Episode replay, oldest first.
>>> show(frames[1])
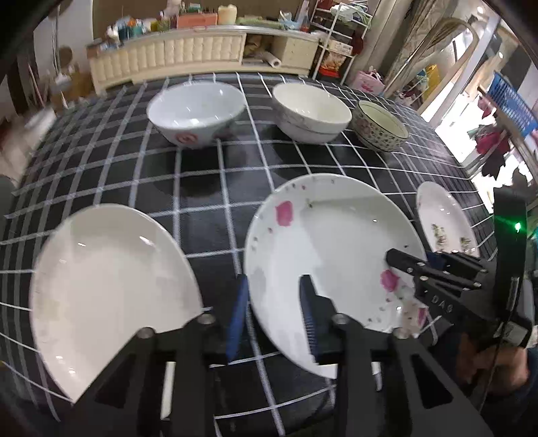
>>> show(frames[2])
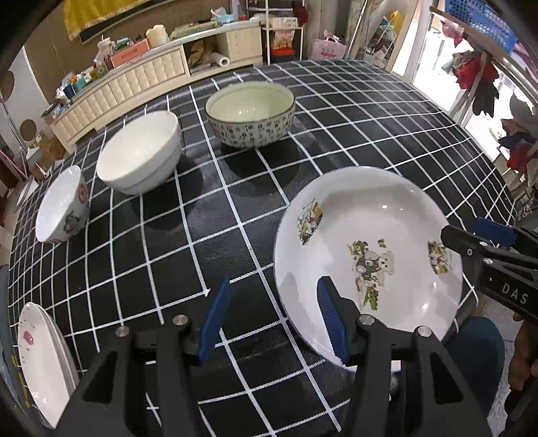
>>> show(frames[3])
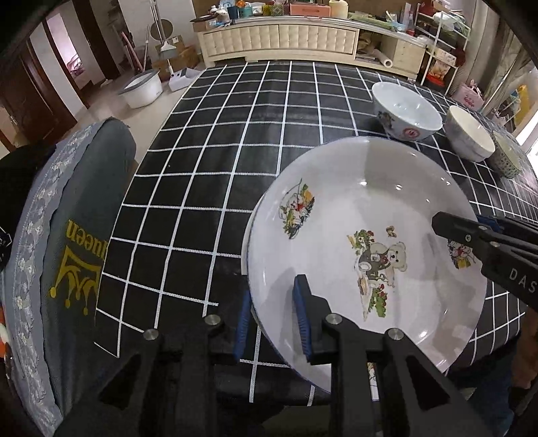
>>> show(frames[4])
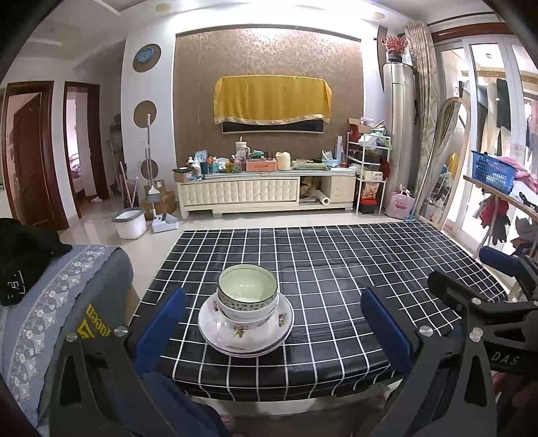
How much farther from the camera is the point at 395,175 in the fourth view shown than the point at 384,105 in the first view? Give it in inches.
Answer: 54.7
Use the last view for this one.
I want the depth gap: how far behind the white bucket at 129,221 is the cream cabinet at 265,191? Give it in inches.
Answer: 17.9
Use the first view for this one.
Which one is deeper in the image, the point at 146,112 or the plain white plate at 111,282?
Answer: point at 146,112
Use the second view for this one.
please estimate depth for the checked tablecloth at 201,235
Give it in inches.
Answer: 7.4
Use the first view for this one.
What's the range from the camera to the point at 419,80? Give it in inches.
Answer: 59.5
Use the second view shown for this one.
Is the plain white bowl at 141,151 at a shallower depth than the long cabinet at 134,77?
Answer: yes
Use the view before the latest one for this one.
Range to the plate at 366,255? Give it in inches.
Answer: 5.3
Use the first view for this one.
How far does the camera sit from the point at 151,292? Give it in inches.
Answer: 5.4
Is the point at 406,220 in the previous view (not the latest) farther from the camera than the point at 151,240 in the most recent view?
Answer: no
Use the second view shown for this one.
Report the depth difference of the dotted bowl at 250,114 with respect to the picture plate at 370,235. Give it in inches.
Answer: 2.8
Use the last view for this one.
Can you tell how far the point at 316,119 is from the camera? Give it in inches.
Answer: 74.9
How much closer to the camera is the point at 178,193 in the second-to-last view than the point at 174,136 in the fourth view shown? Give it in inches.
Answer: 65.9
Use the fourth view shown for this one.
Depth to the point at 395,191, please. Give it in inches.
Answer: 74.6
